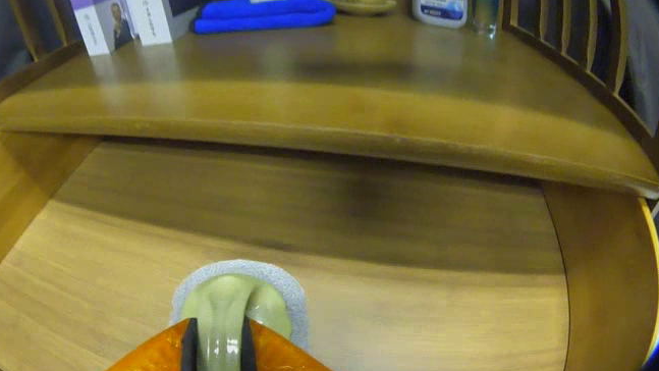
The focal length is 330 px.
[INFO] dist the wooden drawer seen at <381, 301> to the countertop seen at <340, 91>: 143 millimetres.
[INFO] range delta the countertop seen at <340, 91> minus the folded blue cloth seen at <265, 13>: -99 millimetres.
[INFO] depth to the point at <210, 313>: 126 millimetres.
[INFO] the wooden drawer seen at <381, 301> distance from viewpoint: 198 millimetres.
